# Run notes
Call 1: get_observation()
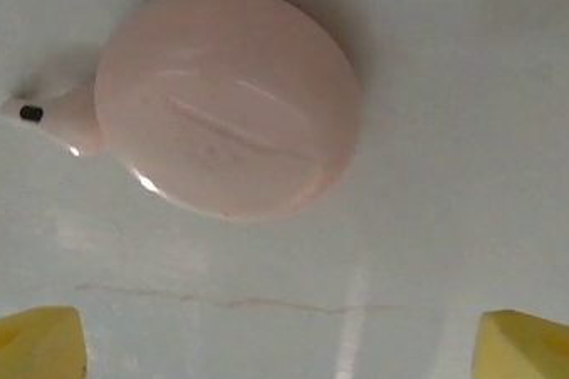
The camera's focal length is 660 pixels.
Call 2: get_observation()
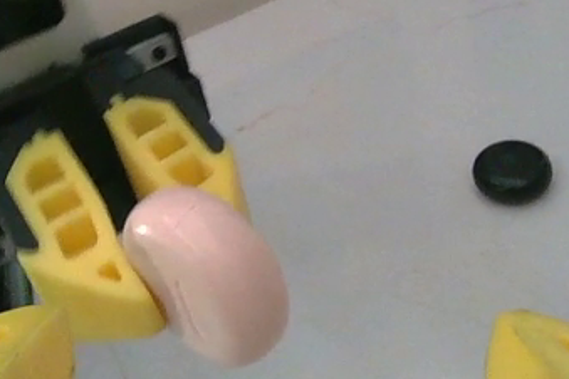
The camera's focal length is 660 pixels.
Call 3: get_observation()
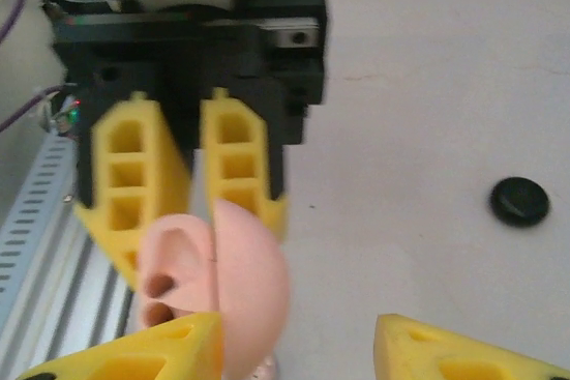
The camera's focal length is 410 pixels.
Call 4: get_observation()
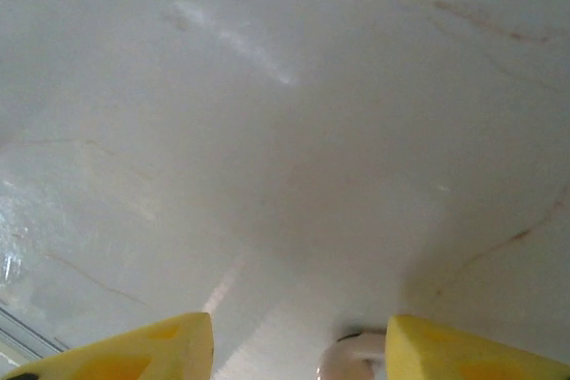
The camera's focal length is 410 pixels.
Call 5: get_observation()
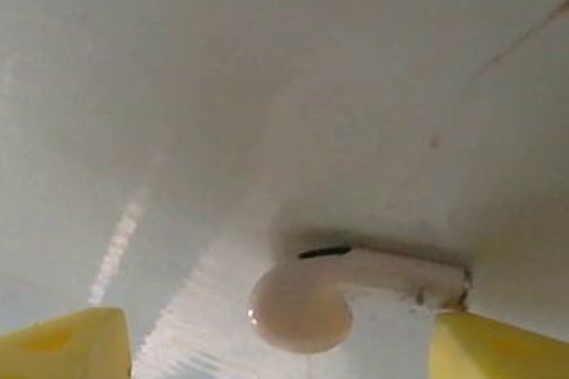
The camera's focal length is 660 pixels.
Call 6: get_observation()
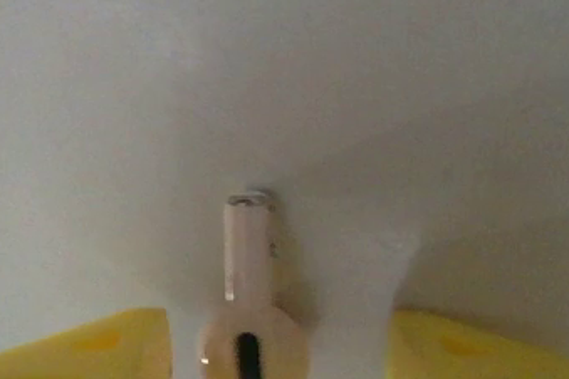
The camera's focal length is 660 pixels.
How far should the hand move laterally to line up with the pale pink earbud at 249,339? Left 4 millimetres
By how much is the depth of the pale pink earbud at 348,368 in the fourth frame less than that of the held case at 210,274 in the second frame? 36 millimetres
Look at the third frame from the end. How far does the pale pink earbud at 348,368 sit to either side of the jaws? Right 13 millimetres
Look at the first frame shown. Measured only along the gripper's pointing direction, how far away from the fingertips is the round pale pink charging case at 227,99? 31 millimetres
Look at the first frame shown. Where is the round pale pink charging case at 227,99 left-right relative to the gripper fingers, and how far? Left 9 millimetres
